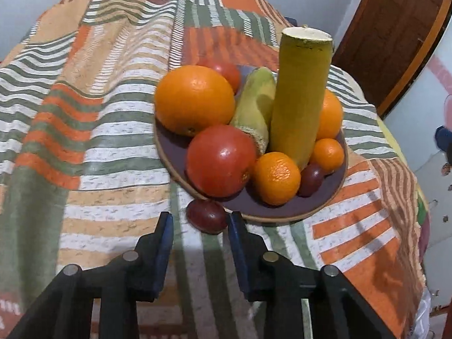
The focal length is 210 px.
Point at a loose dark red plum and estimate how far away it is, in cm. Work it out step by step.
Location: (206, 215)
Endpoints: (204, 233), (208, 199)
Size in the image = √((208 - 204)² + (233 - 199)²) = 34 px
Real size ≈ 2.1 cm
Distance from the camera = focal length × real size / size in the image = 210 × 2.1 / 34 = 13.0 cm
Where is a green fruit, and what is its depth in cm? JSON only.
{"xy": [254, 100], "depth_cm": 16.1}
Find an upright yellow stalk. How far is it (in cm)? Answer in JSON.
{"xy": [299, 93], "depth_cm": 11.4}
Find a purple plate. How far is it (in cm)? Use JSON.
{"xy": [281, 209], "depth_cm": 13.7}
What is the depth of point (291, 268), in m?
0.067
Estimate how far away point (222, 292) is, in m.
0.107
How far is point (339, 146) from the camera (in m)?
0.149
